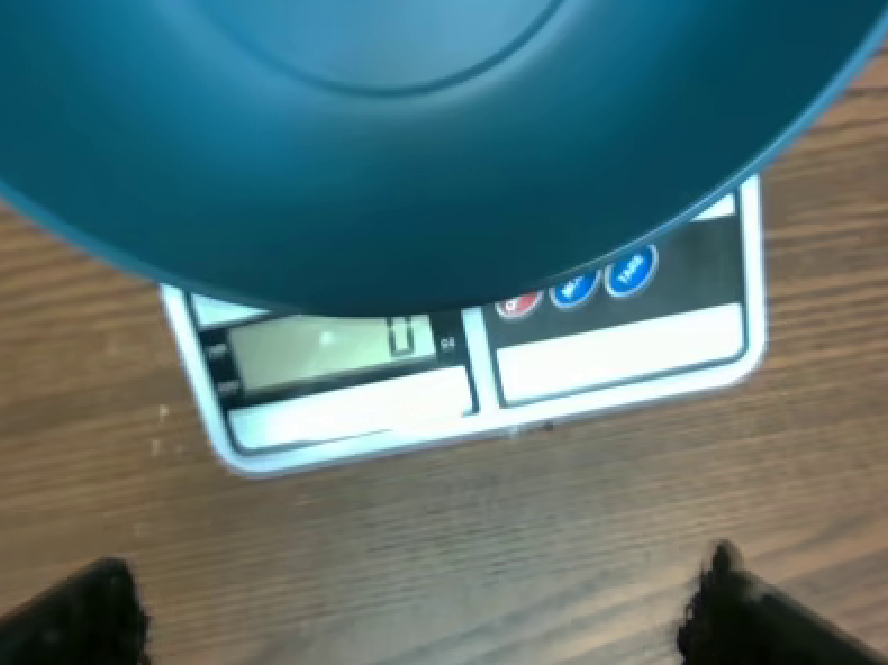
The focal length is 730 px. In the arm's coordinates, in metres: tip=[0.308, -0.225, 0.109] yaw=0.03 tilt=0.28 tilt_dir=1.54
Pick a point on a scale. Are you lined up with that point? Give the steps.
Scale: at (324, 389)
Going straight down, the gripper lands at: (420, 401)
Error right in the image ~ -0.026 m
Error up in the image ~ 0.004 m
Image right, in the arm's axes = (cos(yaw), sin(yaw)) = (cos(0.03), sin(0.03)) = (1.000, 0.030)
Image up, in the arm's axes = (-sin(yaw), cos(yaw)) = (-0.030, 1.000)
Move = error right * image right + error up * image up = -0.026 * (1.000, 0.030) + 0.004 * (-0.030, 1.000) = (-0.026, 0.003) m
New position = tip + move = (0.308, -0.225) + (-0.026, 0.003) = (0.282, -0.222) m
Length of the move = sqrt((-0.026)**2 + 0.003**2) = 0.026 m
Lined up (within 0.02 m)? 0.026 >= 0.02, so no
